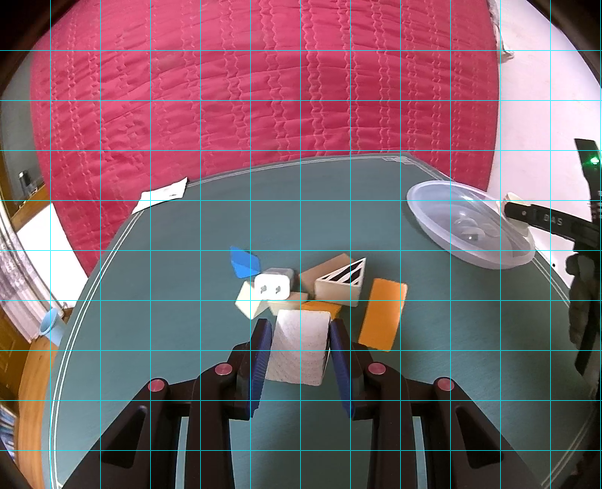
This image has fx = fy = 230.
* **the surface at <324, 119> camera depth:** 52.3 cm
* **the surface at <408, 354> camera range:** 17.2 cm
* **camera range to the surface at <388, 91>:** 48.3 cm
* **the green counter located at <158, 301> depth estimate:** 23.8 cm
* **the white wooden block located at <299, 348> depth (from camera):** 11.0 cm
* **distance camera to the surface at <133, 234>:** 37.1 cm
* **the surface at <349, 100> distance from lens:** 49.3 cm
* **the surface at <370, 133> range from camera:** 56.3 cm
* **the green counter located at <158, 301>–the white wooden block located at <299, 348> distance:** 21.4 cm
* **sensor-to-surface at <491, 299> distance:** 19.8 cm
